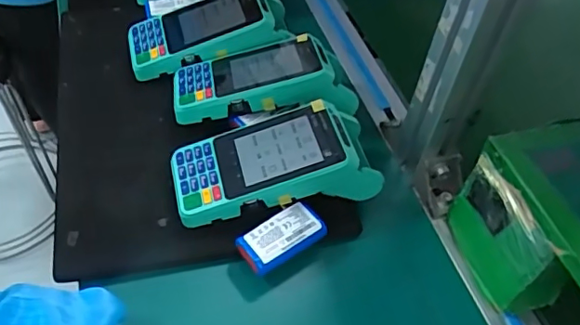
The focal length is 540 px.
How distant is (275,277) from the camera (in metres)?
0.43

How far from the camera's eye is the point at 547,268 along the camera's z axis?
37.3cm

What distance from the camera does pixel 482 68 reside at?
39.7cm

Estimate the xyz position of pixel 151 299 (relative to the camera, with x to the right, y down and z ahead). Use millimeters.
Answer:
(-107, 106, 413)

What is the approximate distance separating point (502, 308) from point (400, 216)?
111 millimetres

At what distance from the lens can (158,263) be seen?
42.8 centimetres

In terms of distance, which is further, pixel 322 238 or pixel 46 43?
pixel 46 43

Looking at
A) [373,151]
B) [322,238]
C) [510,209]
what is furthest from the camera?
[373,151]

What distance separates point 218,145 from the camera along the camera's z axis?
0.47m

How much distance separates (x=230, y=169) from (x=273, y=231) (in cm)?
6.3

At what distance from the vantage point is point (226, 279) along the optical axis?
42.8 cm

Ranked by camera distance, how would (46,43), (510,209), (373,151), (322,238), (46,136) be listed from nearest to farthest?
(510,209) → (322,238) → (373,151) → (46,43) → (46,136)

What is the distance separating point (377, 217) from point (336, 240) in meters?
0.05

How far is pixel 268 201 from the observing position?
0.43 metres

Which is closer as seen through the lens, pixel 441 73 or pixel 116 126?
pixel 441 73

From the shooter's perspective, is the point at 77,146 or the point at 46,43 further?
the point at 46,43

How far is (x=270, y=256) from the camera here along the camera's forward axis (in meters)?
0.41

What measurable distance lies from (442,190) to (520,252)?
111 millimetres

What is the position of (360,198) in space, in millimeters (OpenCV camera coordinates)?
(59, 30, 462)

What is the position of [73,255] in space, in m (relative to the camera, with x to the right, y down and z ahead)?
(-0.169, 0.073, 0.414)

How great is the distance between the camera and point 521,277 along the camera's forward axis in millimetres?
386

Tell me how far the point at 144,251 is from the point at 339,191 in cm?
16.6

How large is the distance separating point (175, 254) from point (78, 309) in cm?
10.5
